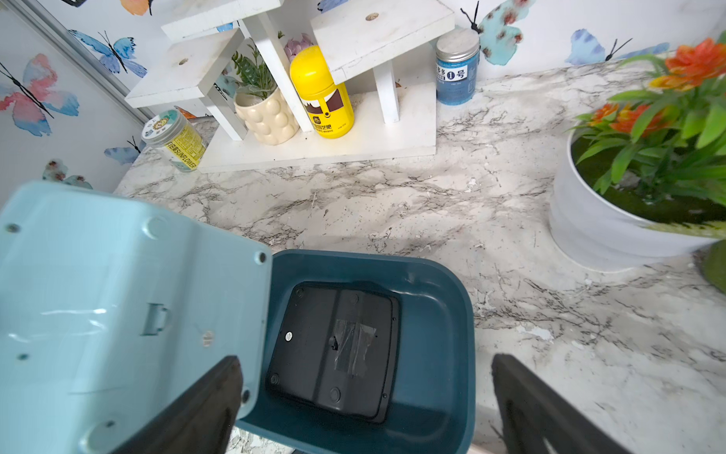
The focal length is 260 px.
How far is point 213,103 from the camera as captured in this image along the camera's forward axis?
1.513ft

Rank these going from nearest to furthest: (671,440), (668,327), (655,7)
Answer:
(671,440) < (668,327) < (655,7)

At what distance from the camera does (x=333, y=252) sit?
0.296 metres

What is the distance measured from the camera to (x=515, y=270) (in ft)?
0.992

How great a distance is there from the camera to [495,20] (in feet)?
1.316

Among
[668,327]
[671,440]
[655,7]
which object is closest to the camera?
[671,440]

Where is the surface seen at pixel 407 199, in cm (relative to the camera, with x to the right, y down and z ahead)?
(6.5, -3.8, 38.4)

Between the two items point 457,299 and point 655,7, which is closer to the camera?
point 457,299

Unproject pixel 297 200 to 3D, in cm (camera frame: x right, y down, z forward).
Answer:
(-10.8, -4.2, 43.7)

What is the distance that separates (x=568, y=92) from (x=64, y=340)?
1.880 feet

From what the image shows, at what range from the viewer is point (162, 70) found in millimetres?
421

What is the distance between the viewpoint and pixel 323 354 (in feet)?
0.943

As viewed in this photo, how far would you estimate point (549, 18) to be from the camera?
38.8 cm

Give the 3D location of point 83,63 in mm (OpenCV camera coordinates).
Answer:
(-621, -338, 573)

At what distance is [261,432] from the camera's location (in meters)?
0.236

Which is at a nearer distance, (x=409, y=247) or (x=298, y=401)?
(x=298, y=401)

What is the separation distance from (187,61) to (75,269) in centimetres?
44.8

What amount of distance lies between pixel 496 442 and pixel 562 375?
8.5cm

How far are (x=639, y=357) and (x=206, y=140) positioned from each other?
0.758 metres

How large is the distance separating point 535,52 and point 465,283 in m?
0.379

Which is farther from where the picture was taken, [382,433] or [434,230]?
[434,230]

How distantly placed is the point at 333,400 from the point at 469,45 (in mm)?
466

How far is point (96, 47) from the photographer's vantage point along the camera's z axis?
56.0 cm
